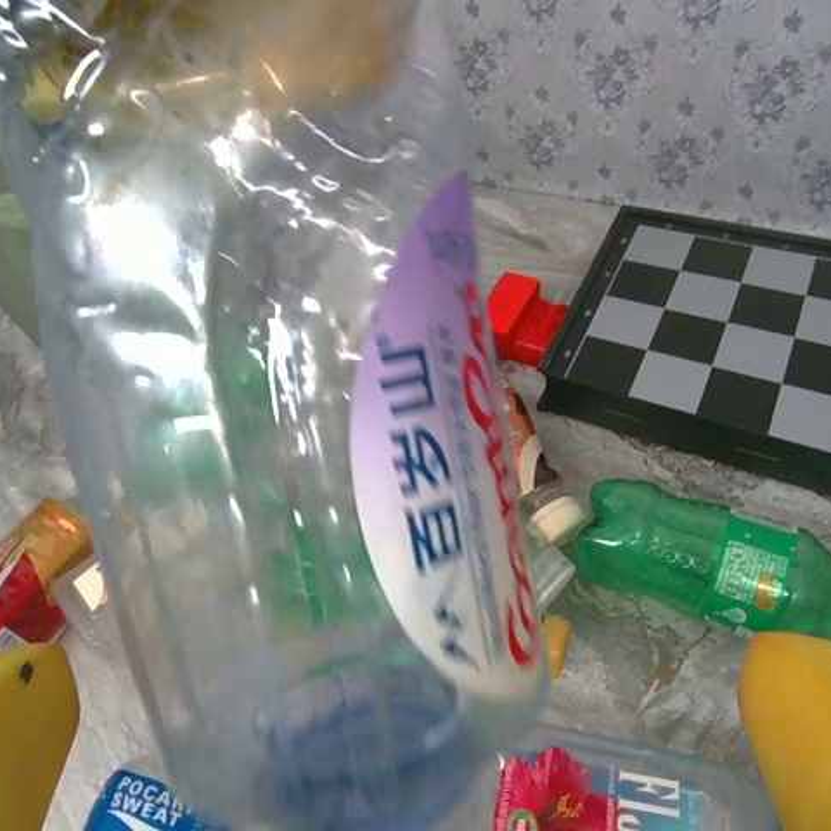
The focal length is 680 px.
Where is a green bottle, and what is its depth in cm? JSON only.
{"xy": [731, 570], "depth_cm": 31.9}
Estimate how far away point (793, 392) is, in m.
0.39
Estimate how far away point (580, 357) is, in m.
0.44
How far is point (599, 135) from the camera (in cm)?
57.0
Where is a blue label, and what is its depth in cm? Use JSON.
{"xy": [134, 804], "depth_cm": 29.3}
